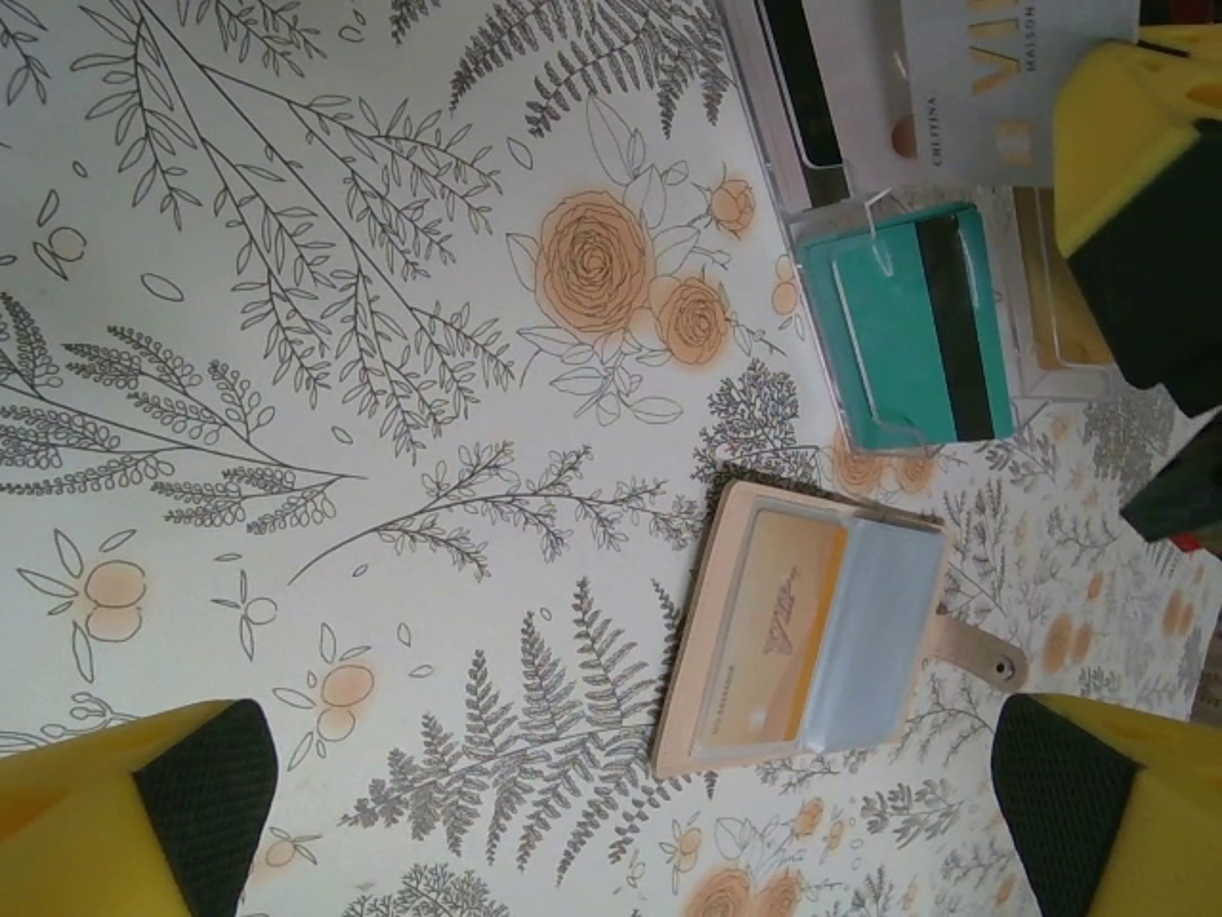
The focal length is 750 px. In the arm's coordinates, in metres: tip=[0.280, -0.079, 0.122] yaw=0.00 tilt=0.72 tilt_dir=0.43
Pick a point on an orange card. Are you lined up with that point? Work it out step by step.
Orange card: at (779, 608)
Spot straight below the gripper: (347, 545)
Gap right in the image ≈ 0.149 m
Gap up in the image ≈ -0.051 m
Image right, in the arm's axes = (cos(yaw), sin(yaw)) = (cos(0.00), sin(0.00)) = (1.000, 0.000)
Image up, in the arm's axes = (-sin(yaw), cos(yaw)) = (0.000, 1.000)
Move = gap right · image right + gap up · image up = 0.149 · (1.000, 0.000) + (-0.051) · (0.000, 1.000) = (0.149, -0.051) m
New position = tip + move = (0.280, -0.079) + (0.149, -0.051) = (0.429, -0.130) m
Distance to move = √(0.149² + (-0.051)²) = 0.157 m
Lined up (within 0.02 m)? 0.157 ≥ 0.02, so no
